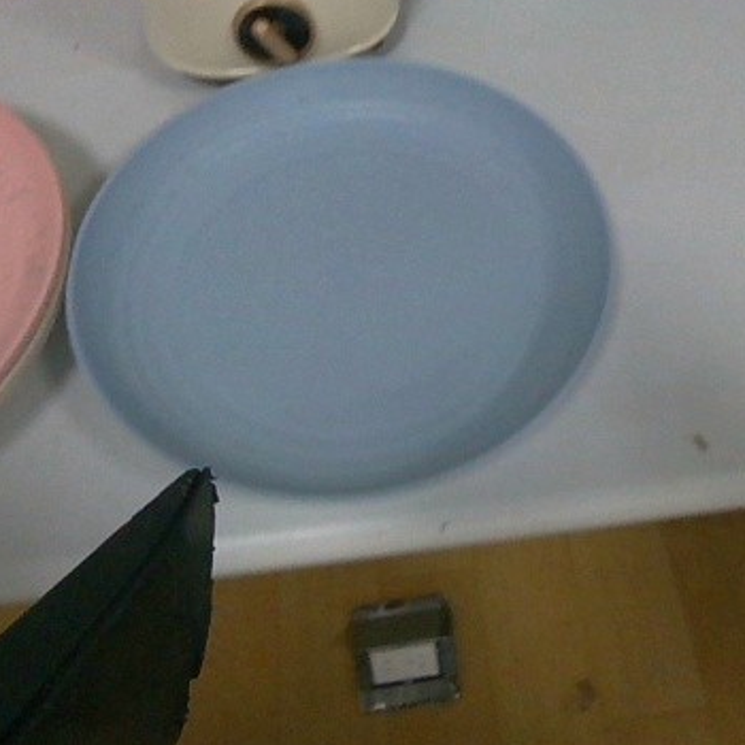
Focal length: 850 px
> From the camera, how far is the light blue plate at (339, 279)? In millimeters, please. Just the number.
369
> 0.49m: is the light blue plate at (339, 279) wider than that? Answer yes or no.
No.
